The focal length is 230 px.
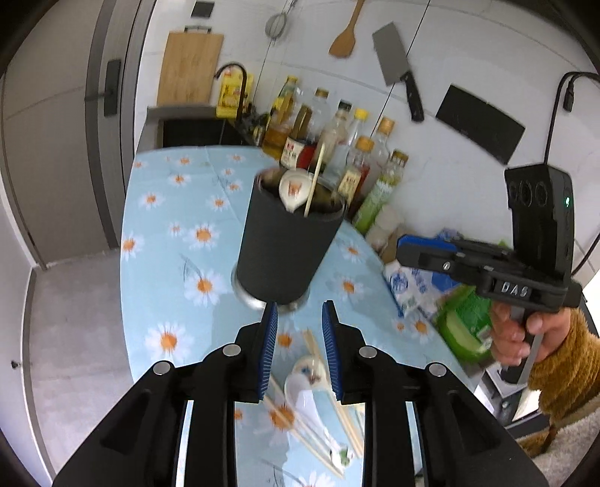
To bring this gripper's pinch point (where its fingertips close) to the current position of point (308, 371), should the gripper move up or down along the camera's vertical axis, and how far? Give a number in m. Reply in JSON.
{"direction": "down", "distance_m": 0.117}

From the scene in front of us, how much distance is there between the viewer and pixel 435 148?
0.377m

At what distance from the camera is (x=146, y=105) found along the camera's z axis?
72.3 centimetres

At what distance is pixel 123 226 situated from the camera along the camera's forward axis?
324 millimetres

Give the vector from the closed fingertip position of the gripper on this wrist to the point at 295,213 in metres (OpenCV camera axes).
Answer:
(-0.005, -0.069, 0.076)

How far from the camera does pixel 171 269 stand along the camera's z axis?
305 millimetres

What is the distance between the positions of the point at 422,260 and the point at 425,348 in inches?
10.81

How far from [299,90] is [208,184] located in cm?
39.6

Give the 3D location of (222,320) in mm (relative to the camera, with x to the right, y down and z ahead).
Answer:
(-103, 91, 280)

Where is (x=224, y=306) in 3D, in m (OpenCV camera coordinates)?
(-0.104, 0.075, 0.295)

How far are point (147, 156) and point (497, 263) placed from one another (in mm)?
741

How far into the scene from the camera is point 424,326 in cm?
37.3

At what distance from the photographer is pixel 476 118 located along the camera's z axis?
0.919 ft

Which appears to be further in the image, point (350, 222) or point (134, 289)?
point (350, 222)

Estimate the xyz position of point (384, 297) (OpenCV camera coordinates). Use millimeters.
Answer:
(151, 85, 398)

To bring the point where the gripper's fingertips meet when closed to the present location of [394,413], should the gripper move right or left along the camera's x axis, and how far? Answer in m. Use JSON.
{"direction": "right", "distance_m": 0.027}

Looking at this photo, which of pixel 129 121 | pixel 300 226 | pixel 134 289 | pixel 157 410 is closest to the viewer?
pixel 157 410

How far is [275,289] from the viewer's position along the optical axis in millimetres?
284

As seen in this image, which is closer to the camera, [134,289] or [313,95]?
[134,289]

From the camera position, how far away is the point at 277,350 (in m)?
0.274

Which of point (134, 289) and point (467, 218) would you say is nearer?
point (134, 289)

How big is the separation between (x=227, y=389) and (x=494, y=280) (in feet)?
0.510

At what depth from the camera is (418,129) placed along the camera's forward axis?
39.6 cm

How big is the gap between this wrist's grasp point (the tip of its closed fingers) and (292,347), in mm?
179

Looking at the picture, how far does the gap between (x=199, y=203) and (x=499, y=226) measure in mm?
577

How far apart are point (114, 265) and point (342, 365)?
157.7 cm

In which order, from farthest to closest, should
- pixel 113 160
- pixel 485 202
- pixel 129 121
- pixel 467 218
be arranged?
1. pixel 113 160
2. pixel 129 121
3. pixel 467 218
4. pixel 485 202
